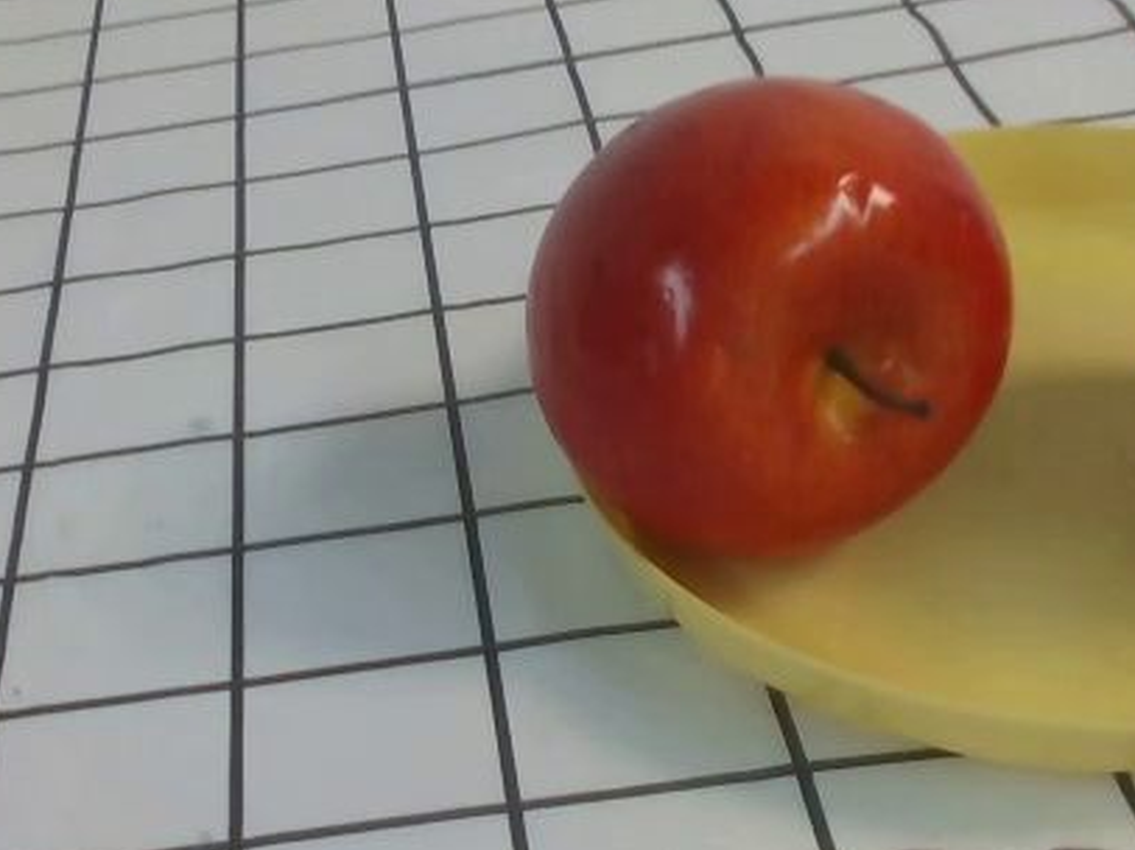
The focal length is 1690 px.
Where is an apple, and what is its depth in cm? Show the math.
Position in the image: (772, 308)
Endpoints: (563, 443), (974, 183)
Size in pixels = √((974 − 563)² + (443 − 183)²) = 486 px
Actual size ≈ 7.9 cm
Distance from the camera = focal length × actual size / size in pixels = 1690 × 7.9 / 486 = 27.5 cm
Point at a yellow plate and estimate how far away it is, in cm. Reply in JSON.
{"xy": [1038, 613], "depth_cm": 30.0}
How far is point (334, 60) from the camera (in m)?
0.52
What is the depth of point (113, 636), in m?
0.34
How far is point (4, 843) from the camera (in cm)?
29.9
